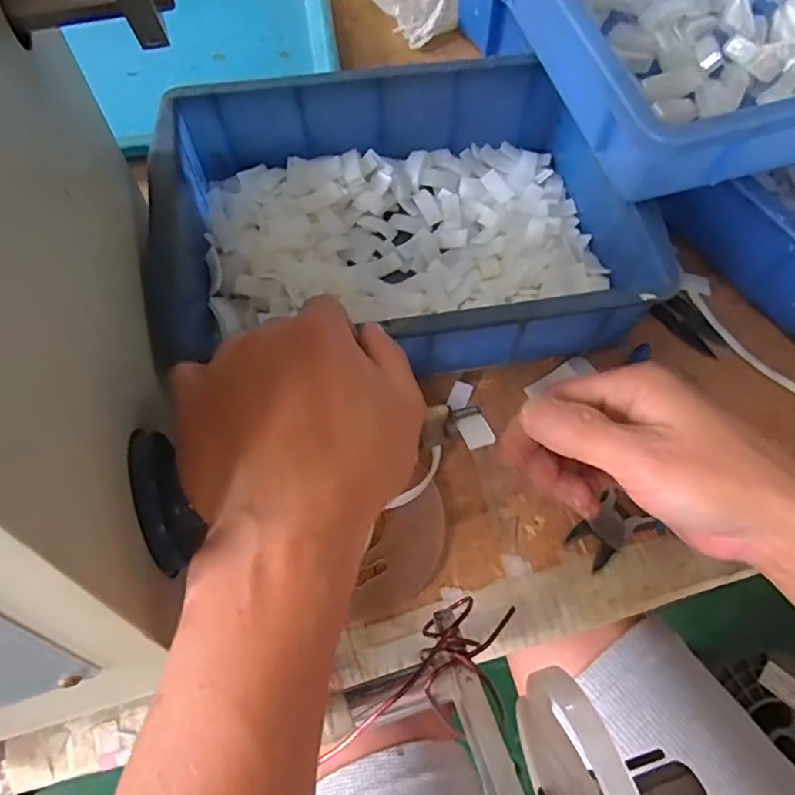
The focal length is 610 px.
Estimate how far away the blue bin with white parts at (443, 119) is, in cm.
39.9
